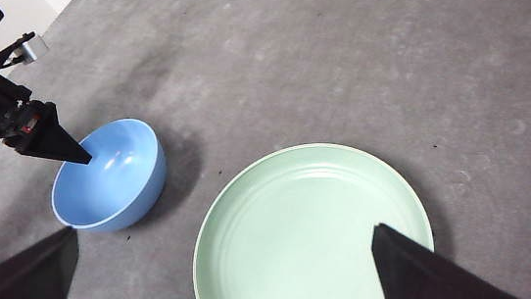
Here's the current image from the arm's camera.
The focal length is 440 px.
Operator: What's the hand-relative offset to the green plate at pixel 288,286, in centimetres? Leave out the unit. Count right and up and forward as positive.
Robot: [5.2, -17.9, 19.1]
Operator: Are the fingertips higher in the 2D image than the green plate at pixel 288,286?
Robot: yes
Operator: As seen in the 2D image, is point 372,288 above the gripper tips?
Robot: no
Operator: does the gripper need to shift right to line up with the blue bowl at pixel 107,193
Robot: no
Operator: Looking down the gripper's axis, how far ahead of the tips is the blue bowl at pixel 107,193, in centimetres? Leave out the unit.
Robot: 35.2
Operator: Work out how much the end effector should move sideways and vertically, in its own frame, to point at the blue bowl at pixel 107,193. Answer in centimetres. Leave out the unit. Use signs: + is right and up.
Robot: [-13.8, -18.1]
